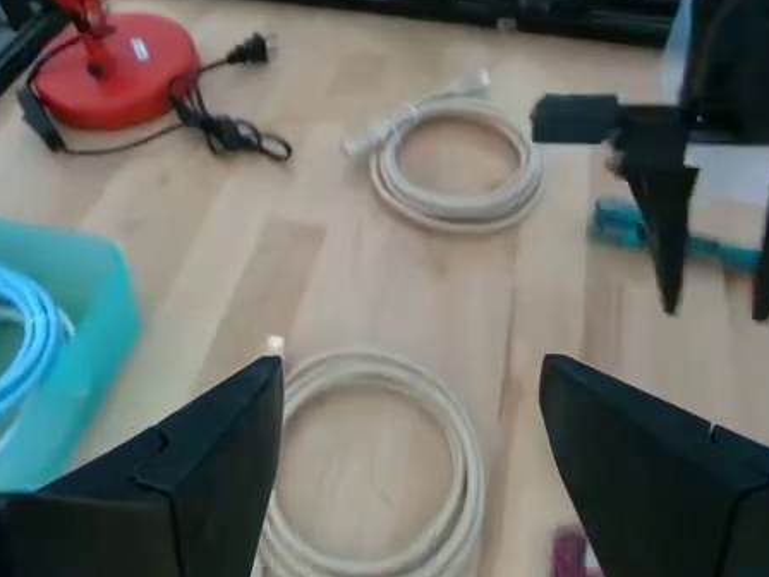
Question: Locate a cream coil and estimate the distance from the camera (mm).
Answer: (380, 461), 323mm

